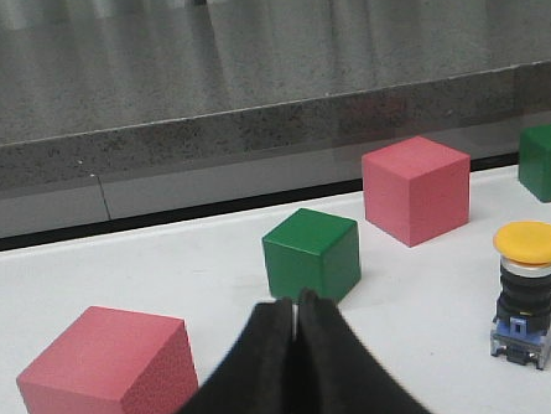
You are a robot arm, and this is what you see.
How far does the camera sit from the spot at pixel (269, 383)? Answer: 8.2 cm
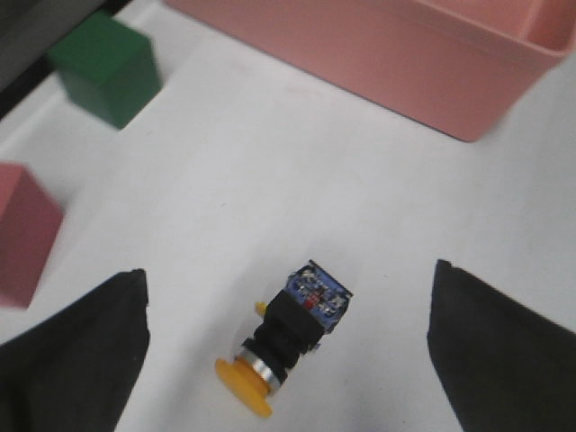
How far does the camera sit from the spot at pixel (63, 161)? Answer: 29.7 cm
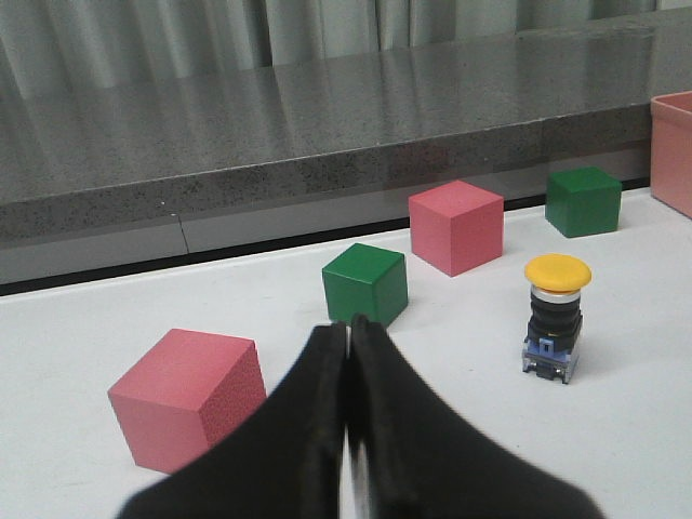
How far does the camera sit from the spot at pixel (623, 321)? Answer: 38.6 cm
